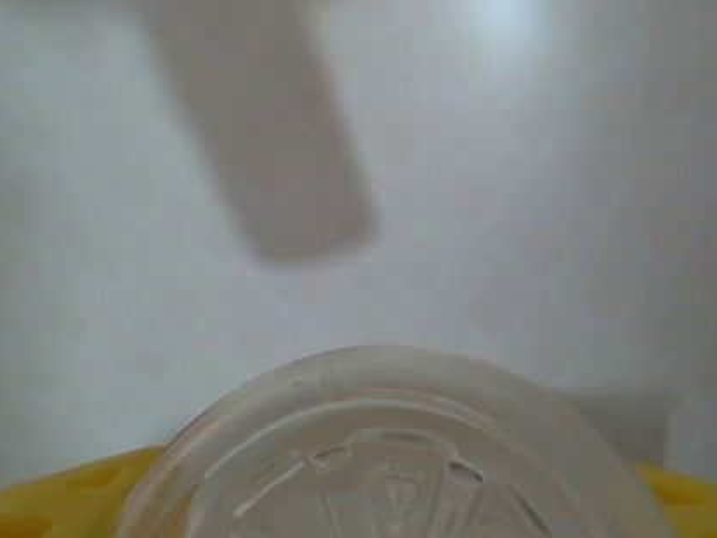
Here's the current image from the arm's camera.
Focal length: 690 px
1. depth from camera for pixel [127, 302]
Tell me briefly.
The camera is separated from pixel [127, 302] by 37.2 cm.
2. Which lies at a shorter distance from the camera: pixel [158, 481] or pixel [99, 108]? Tell me briefly.
Between pixel [158, 481] and pixel [99, 108], the lens is nearest to pixel [158, 481].
3. What depth would a depth sensor at the camera report for pixel [150, 445]? Tell me briefly.
From where the picture was taken, pixel [150, 445] is about 42.8 cm away.
4. What distance is there between pixel [224, 203] and pixel [101, 184]? Tell me briefly.
A string stretched from pixel [224, 203] to pixel [101, 184] would measure 6.0 cm.
5. Does pixel [224, 203] sit beyond the 50 cm mark from the camera? (Y/N)
N
